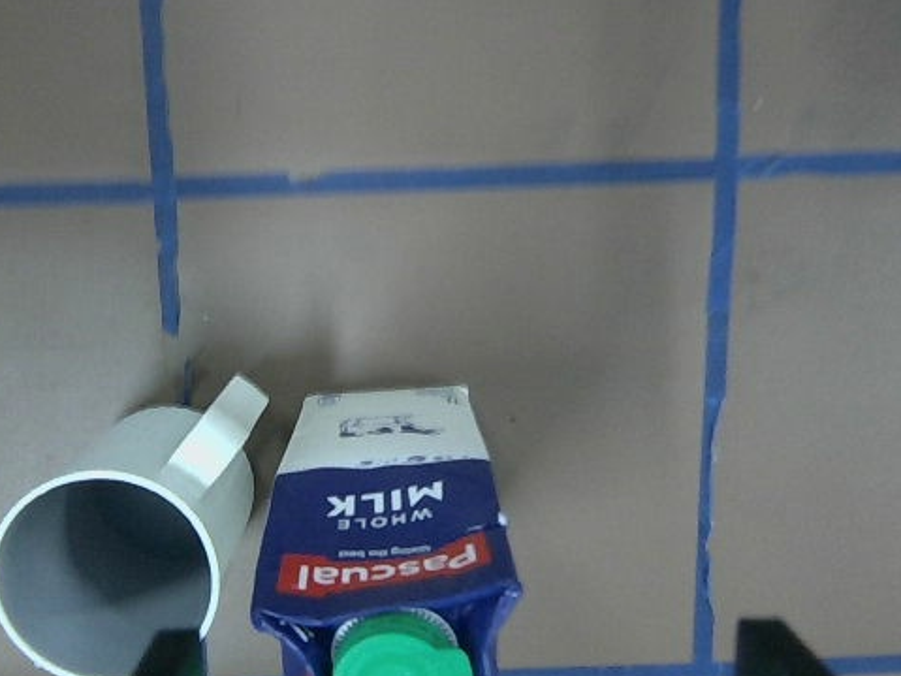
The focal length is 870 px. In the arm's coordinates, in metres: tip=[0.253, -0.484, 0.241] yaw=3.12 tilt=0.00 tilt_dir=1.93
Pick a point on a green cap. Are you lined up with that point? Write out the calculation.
Green cap: pixel (401, 669)
Spot straight below the gripper: (435, 456)
Error right in the picture ≈ -0.012 m
Error up in the picture ≈ -0.030 m
Picture right, in the arm's axes = (cos(yaw), sin(yaw)) = (cos(3.12), sin(3.12)) = (-1.000, 0.022)
Picture up, in the arm's axes = (-sin(yaw), cos(yaw)) = (-0.022, -1.000)
Move = error right × picture right + error up × picture up = -0.012 × (-1.000, 0.022) + (-0.030) × (-0.022, -1.000) = (0.013, 0.030) m
New position = tip + move = (0.253, -0.484) + (0.013, 0.030) = (0.266, -0.454) m
Distance to move = √(0.013² + 0.030²) = 0.033 m
Lined up (within 0.02 m)? 0.033 ≥ 0.02, so no
